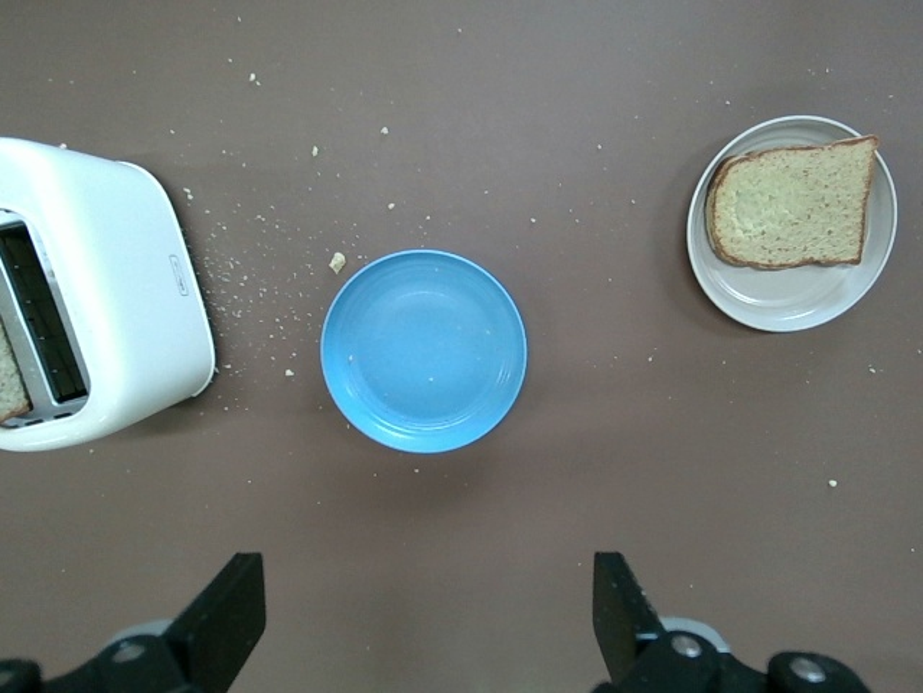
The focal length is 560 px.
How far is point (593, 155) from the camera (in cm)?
53.1
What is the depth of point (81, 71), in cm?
51.4
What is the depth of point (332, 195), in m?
0.54
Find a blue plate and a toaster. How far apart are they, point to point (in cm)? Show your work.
Blue plate: pixel (423, 352), depth ≈ 55.7 cm
Toaster: pixel (101, 289), depth ≈ 40.4 cm
Difference across the image ≈ 22.8 cm
Depth difference = 55.7 − 40.4 = 15.3 cm
Distance = √(difference across the image² + depth difference²) = √(22.8² + 15.3²) = 27.5 cm
